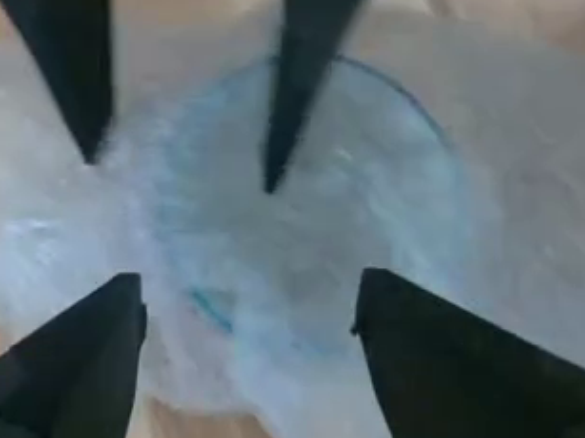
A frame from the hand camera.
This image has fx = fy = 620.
the surface at (88, 402)-to-surface at (383, 280) depth gap:
36 millimeters
depth at the surface at (6, 265):
255 millimeters
depth of the surface at (311, 157):
245 millimeters
nearest pick (the surface at (113, 63), the surface at (48, 101)):
the surface at (113, 63)
the surface at (140, 395) z distance from camera:
257 millimeters
